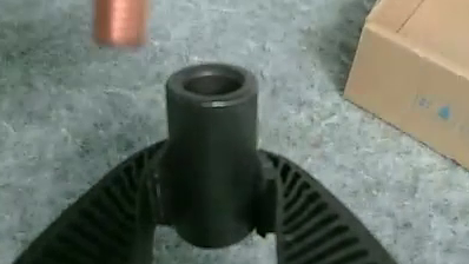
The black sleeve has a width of 20 mm.
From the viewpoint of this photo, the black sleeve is 103 mm away.
